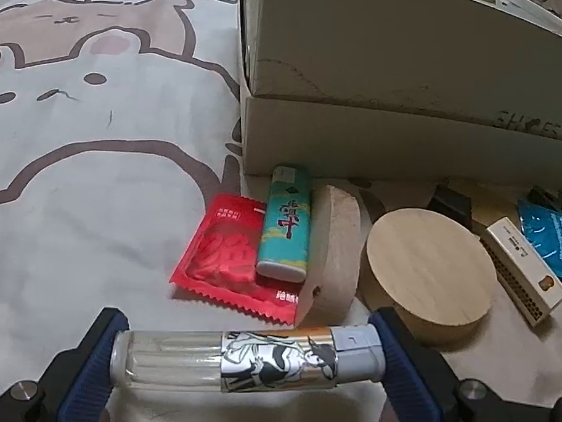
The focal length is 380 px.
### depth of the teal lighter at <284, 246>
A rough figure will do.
about 16 centimeters

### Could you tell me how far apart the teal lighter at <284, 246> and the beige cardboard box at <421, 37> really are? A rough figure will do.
about 12 centimeters

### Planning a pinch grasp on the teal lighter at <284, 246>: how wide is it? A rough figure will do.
about 2 centimeters

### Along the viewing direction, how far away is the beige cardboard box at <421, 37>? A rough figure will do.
about 15 centimeters

